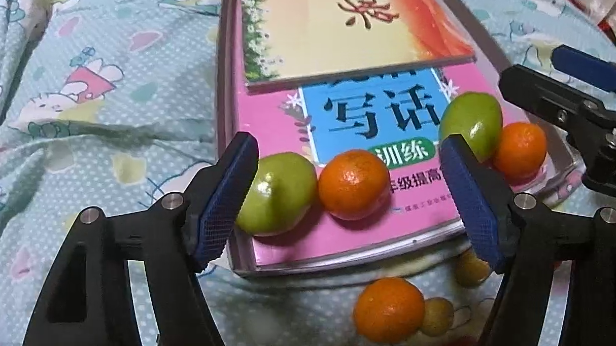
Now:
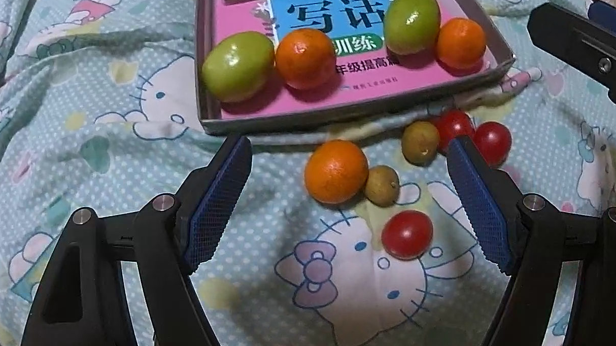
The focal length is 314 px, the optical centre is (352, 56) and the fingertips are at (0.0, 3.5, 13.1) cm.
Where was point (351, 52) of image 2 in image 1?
[400, 163]
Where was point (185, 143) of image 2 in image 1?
[214, 284]
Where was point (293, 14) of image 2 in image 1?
[331, 112]
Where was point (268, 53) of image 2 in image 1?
[311, 185]
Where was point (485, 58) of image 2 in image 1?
[545, 165]
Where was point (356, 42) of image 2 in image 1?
[406, 150]
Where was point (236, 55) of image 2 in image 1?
[272, 185]
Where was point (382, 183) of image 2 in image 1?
[437, 318]
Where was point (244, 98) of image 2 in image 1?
[282, 232]
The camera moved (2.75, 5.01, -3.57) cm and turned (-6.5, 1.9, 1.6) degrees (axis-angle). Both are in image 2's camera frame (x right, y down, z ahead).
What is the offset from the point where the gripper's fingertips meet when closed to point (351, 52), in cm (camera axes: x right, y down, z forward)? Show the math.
Same point in image 1: (400, 163)
Lens distortion: too large to triangulate
Depth ≈ 24.0 cm
Right of the camera = (x - centre x) * depth / focal length = (351 - 352) * 24.0 / 314 = -0.1 cm
Down from the camera = (y - centre y) * depth / focal length = (52 - 56) * 24.0 / 314 = -0.3 cm
Offset = (right, down, depth) - fingertips = (-0.1, -0.3, 24.0) - (0.0, 3.5, 13.1) = (-0.1, -3.8, 10.9) cm
Is that point where the fingertips would close? no
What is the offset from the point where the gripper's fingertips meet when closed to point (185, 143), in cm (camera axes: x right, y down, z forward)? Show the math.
Same point in image 1: (214, 284)
Lens distortion: too large to triangulate
Depth ≈ 15.8 cm
Right of the camera ≈ -9.7 cm
Down from the camera ≈ 5.1 cm
Offset = (right, down, depth) - fingertips = (-9.7, 5.1, 15.8) - (0.0, 3.5, 13.1) = (-9.7, 1.6, 2.7) cm
Is that point where the fingertips would close? no
